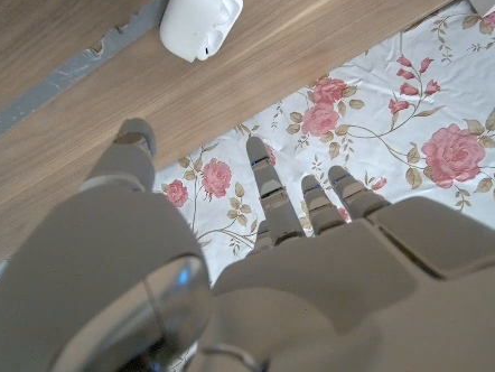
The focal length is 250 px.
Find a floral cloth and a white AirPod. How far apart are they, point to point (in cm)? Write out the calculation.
Floral cloth: pixel (465, 118), depth ≈ 36.7 cm
White AirPod: pixel (203, 9), depth ≈ 17.7 cm
Difference in the image plane ≈ 34.7 cm
Depth difference = 36.7 - 17.7 = 19.0 cm
Distance = sqrt(difference in the image plane^2 + depth difference^2) = sqrt(34.7^2 + 19.0^2) = 39.6 cm
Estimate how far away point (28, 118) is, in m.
0.222
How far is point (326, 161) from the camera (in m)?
0.411
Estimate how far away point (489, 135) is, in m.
0.358
